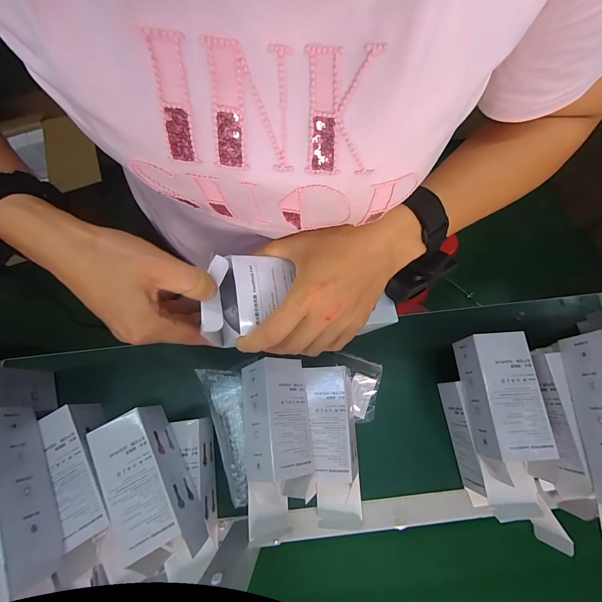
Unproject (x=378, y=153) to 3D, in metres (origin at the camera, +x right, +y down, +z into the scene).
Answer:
(0.042, -0.079, 0.163)

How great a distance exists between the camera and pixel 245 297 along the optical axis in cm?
24.4

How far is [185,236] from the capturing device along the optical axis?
0.311m

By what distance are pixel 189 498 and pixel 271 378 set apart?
0.188 m

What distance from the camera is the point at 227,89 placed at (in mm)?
145

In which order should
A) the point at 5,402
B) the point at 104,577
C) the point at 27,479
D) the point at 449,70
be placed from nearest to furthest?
the point at 449,70, the point at 27,479, the point at 104,577, the point at 5,402

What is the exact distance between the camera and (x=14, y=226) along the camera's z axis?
201mm

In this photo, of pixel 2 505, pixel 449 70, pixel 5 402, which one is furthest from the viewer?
pixel 5 402

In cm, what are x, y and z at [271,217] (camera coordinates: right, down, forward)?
(-2.1, -5.9, 21.4)

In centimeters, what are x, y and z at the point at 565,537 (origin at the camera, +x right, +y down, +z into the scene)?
(36.0, 32.1, 41.2)

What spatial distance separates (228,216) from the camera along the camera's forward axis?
22.3 centimetres

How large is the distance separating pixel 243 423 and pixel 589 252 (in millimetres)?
1476

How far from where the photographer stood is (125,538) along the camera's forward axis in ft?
1.157

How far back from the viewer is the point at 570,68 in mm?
196

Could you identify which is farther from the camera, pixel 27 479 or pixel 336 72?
pixel 27 479

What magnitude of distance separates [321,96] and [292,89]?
1.5cm

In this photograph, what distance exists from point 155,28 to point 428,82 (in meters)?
0.123

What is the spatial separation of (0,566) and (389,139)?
0.488 meters

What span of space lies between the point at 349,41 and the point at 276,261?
0.158 meters

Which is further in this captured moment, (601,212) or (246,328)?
(601,212)

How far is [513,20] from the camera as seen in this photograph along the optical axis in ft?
0.475

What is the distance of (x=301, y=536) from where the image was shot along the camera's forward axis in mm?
457

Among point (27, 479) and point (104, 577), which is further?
point (104, 577)
